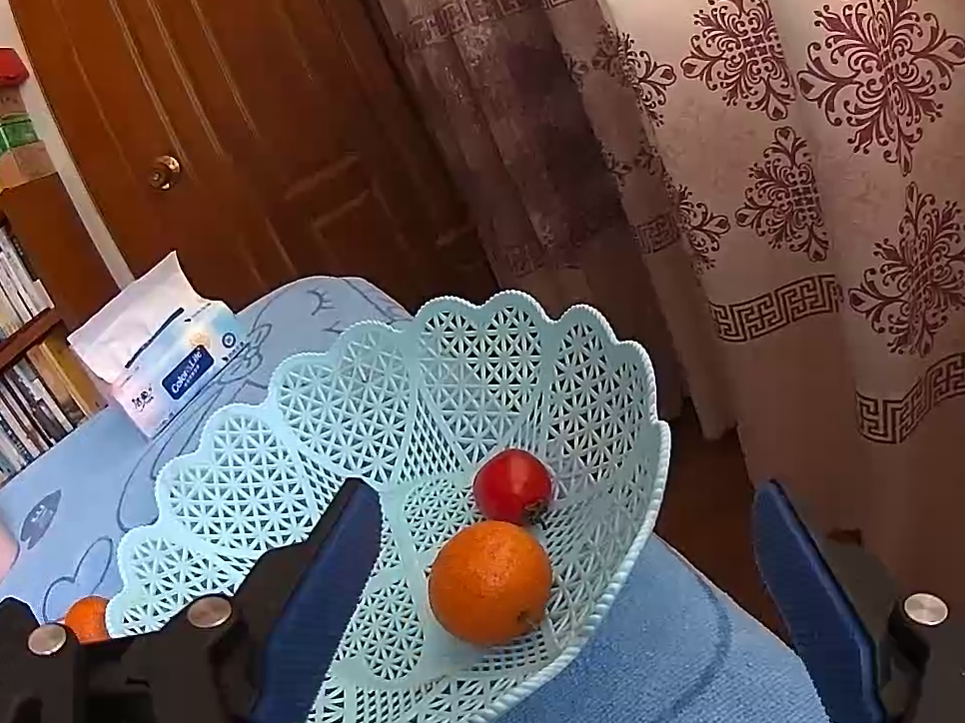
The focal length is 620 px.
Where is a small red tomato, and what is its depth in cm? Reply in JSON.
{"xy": [509, 483], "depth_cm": 21.3}
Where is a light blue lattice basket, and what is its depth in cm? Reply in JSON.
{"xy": [405, 406], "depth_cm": 28.1}
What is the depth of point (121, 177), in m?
1.065
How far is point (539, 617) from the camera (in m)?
0.171
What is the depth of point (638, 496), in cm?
16.4
